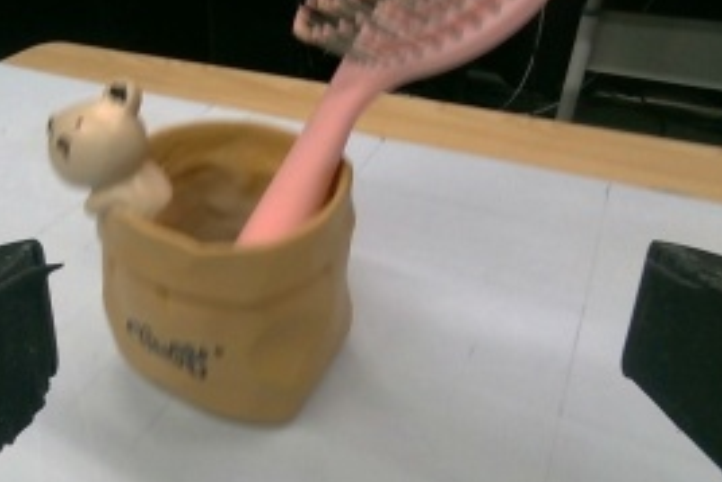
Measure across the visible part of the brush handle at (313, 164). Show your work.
Actual size ≈ 1.5 cm
Edges: (289, 150), (333, 177)
Apparent size = √((333 − 289)² + (177 − 150)²) = 52 px
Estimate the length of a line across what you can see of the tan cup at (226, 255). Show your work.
Actual size ≈ 9.6 cm
Edges: (222, 412), (230, 121)
Apparent size = √((230 − 222)² + (412 − 121)²) = 291 px
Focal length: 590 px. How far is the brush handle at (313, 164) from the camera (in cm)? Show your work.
Distance from the camera = focal length × actual size ÷ apparent size = 590 × 1.5 ÷ 52 = 17.0 cm
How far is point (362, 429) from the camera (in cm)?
18.9
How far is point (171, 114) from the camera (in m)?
0.379
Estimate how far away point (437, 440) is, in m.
0.184
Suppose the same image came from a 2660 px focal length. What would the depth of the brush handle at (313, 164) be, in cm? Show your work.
Distance from the camera = focal length × actual size ÷ apparent size = 2660 × 1.5 ÷ 52 = 76.7 cm
